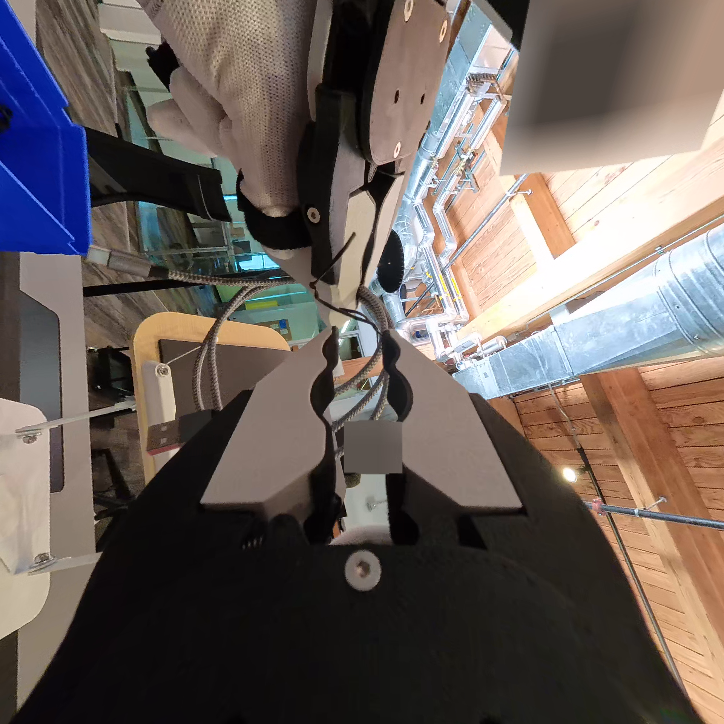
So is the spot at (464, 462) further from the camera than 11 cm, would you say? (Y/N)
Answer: N.
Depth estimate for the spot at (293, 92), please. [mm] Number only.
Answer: 106
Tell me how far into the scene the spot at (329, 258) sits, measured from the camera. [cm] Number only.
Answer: 13.2
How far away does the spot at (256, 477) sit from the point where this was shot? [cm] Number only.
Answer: 6.8
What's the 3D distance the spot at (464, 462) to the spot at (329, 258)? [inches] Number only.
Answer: 3.9
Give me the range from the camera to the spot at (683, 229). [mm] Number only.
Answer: 1462
